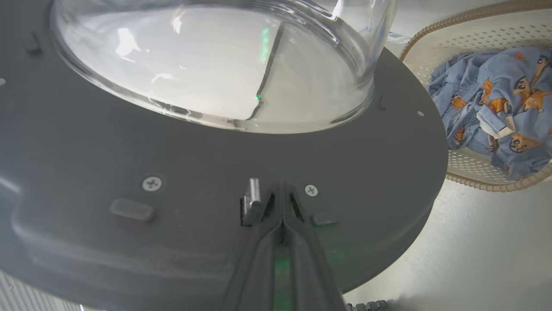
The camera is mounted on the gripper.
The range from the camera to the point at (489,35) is 31.9 cm.
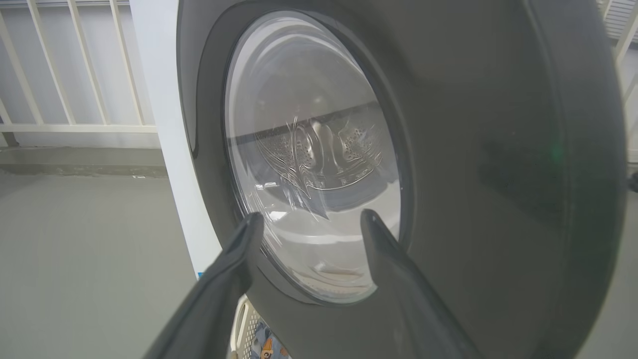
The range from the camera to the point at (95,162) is 114.7 cm.
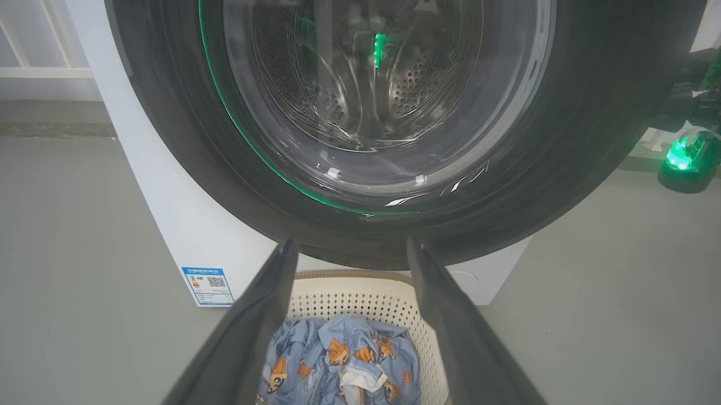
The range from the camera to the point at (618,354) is 51.0 cm.
